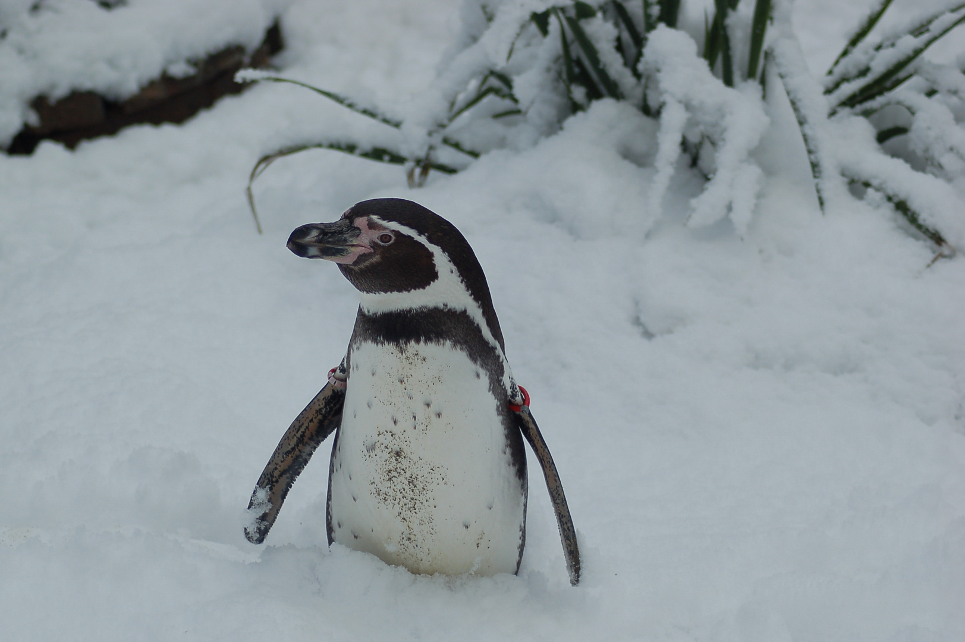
- the penguin at (416, 408) depth from viewpoint (meters): 1.11
- distance from camera to the spot at pixel (378, 301) (meters): 1.10
- lens-to-spot at pixel (168, 490) distance (meters): 1.31
